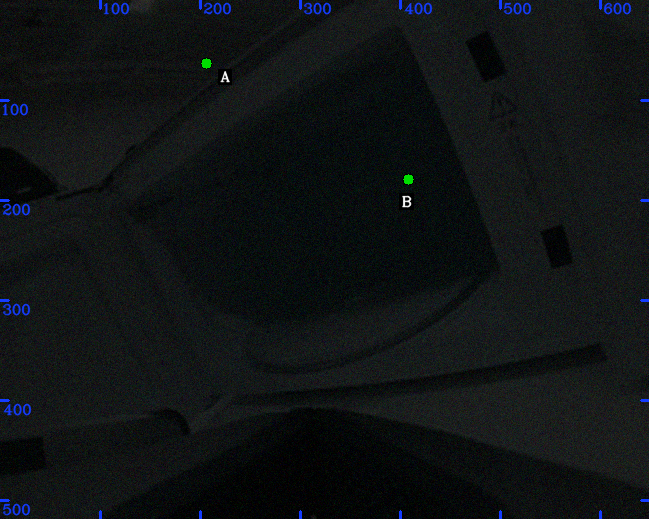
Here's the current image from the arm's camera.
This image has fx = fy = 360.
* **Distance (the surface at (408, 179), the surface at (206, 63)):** 419.7 cm
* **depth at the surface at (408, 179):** 44.2 cm
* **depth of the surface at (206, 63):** 373.9 cm
